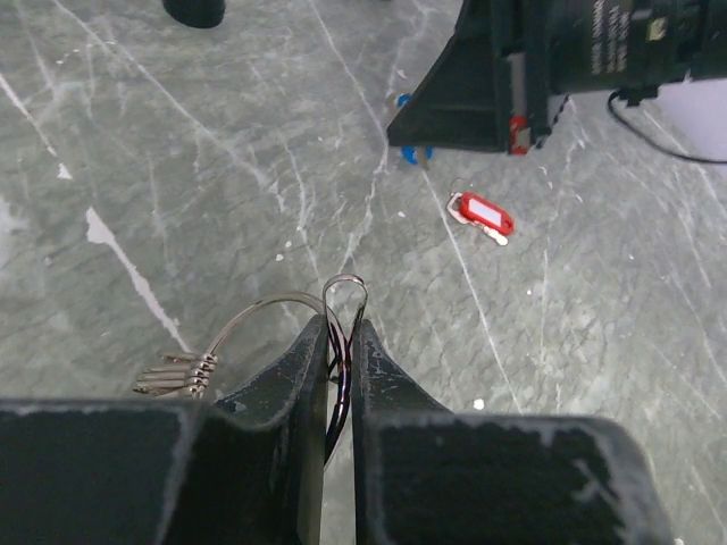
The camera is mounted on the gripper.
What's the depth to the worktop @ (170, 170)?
Around 24.9 centimetres.
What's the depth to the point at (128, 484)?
Around 3.1 centimetres.
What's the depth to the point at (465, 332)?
Around 28.1 centimetres.
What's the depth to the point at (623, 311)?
Around 34.9 centimetres.
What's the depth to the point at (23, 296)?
Around 19.6 centimetres.
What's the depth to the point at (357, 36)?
Around 36.4 centimetres.
